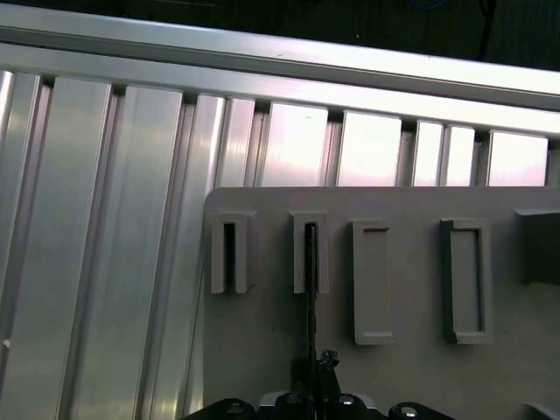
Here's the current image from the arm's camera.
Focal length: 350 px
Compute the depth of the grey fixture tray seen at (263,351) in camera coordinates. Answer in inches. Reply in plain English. The camera is separated from the grey fixture tray seen at (263,351) by 6.7 inches.
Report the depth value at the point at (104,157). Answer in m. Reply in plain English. Relative to the camera, the point at (104,157) sits at a depth of 0.180 metres.
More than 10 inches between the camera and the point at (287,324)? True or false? false
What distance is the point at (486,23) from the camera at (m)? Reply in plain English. The distance between the lens and the point at (486,23) is 0.931 metres.
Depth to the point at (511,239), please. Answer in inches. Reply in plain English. From the viewpoint of this photo, the point at (511,239) is 6.9 inches away.
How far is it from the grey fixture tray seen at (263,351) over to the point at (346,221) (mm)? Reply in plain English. Between the grey fixture tray seen at (263,351) and the point at (346,221), the distance is 75 millimetres.
